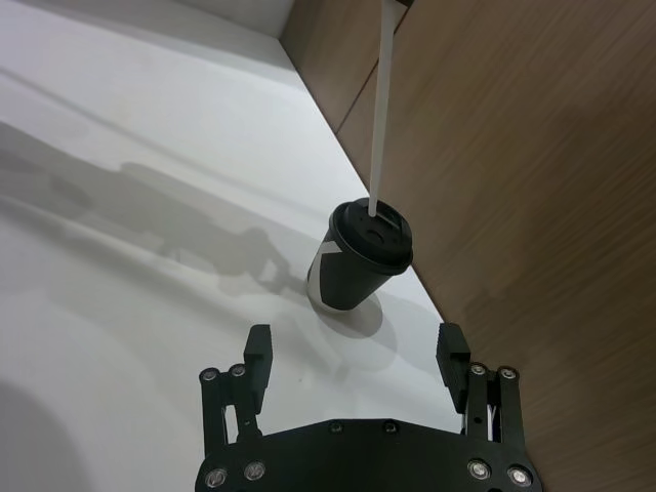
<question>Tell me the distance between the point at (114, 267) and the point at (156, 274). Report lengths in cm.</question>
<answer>3.5</answer>
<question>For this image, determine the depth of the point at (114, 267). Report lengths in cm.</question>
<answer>34.8</answer>
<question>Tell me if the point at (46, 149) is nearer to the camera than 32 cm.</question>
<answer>No</answer>
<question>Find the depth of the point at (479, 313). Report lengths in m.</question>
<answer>0.469</answer>
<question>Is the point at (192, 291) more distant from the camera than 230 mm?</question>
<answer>Yes</answer>
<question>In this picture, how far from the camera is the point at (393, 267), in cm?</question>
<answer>36.7</answer>
